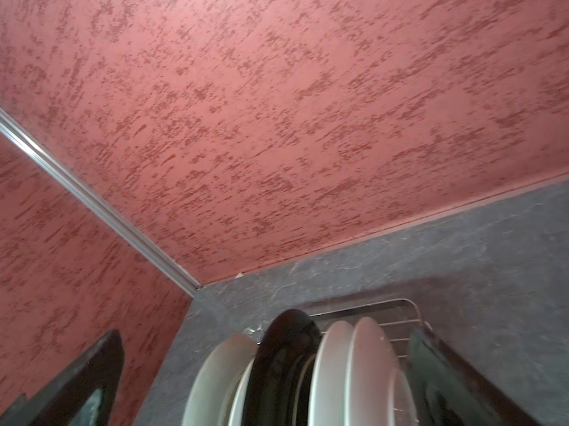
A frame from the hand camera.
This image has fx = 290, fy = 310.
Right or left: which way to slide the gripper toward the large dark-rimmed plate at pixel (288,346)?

right

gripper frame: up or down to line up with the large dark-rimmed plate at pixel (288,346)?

down

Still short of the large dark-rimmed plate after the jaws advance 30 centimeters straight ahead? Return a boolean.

false

